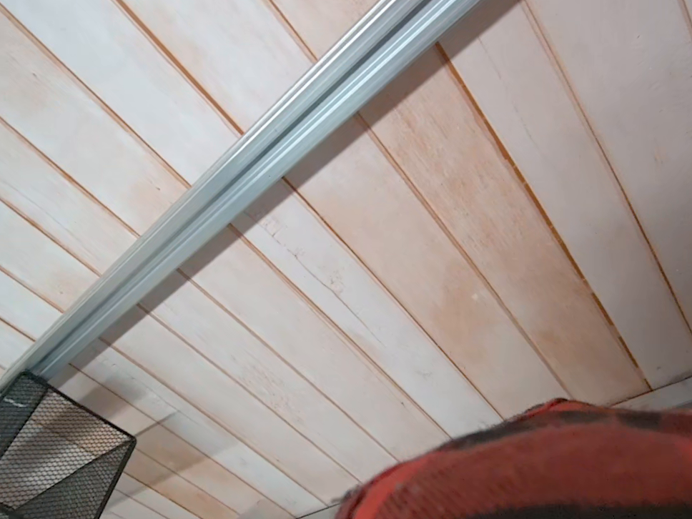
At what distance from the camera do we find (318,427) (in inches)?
21.50

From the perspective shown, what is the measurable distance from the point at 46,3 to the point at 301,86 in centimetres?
17.6

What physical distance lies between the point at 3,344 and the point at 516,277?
522 millimetres

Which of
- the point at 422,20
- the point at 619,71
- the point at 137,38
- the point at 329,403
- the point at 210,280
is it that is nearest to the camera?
the point at 422,20

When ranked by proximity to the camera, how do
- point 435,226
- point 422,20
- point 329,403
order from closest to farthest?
point 422,20
point 435,226
point 329,403

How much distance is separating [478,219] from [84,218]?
32.2 cm

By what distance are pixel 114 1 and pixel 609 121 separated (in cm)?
32.2

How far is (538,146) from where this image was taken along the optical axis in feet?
1.08

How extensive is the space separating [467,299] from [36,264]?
387 millimetres

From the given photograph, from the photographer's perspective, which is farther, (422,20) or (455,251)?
(455,251)

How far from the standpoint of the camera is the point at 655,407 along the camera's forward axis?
0.42 m

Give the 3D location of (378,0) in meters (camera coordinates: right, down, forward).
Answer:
(0.020, -0.141, 0.298)

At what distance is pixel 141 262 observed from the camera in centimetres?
37.4

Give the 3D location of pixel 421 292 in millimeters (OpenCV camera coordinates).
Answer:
(66, 28, 416)

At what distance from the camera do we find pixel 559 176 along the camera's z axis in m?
0.34

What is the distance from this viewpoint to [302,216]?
0.39m

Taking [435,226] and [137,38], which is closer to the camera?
[137,38]

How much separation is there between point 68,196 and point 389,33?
29.2 centimetres

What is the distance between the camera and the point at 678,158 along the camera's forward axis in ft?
1.04

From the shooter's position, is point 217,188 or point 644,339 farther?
point 644,339

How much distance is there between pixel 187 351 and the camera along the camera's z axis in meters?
0.50

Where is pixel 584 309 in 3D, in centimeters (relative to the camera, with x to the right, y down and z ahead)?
(20.4, 4.1, 39.7)

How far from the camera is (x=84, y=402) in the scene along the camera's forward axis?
572mm
